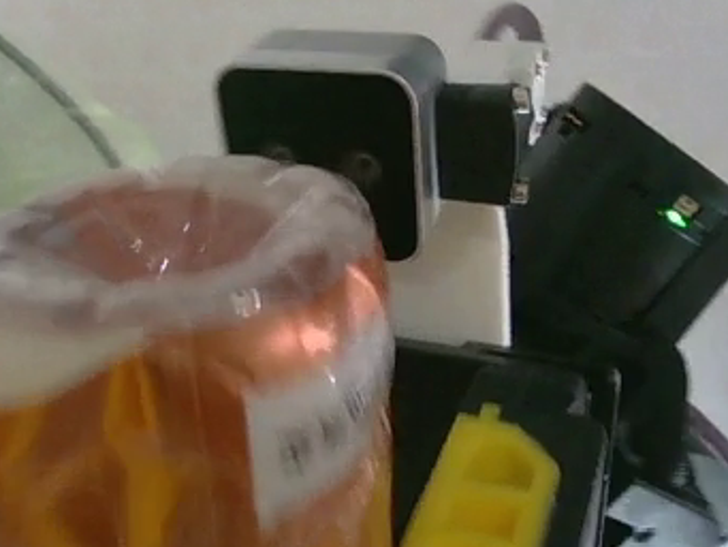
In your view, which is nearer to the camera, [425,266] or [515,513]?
[515,513]

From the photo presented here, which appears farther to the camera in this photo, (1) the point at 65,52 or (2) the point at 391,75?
(1) the point at 65,52

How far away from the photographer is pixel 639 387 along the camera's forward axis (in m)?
0.256

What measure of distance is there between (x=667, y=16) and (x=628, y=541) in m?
0.534

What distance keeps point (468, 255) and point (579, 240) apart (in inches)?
2.50

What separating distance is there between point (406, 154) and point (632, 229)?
93 millimetres

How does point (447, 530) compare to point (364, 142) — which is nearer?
point (447, 530)

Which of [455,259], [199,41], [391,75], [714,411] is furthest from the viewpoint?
[199,41]

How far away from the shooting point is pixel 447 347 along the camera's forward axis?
170 millimetres

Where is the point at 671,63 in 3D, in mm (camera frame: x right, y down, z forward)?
(253, -173, 682)

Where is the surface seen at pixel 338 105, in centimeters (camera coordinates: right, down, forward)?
(-0.5, -3.2, 15.8)

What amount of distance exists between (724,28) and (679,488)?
518 millimetres

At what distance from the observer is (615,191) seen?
225mm

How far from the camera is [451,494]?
131 mm

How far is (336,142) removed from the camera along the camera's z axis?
16.3cm

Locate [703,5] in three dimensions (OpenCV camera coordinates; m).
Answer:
(0.276, -0.218, 0.672)

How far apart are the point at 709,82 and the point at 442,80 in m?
0.594

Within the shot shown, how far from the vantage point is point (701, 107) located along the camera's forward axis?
68.2 cm

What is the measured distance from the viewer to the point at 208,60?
0.759 m

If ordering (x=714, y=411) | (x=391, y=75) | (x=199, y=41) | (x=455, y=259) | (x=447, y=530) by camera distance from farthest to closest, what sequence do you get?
(x=199, y=41) > (x=714, y=411) > (x=455, y=259) > (x=391, y=75) > (x=447, y=530)

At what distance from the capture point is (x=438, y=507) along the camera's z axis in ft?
0.426

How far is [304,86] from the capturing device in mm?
159
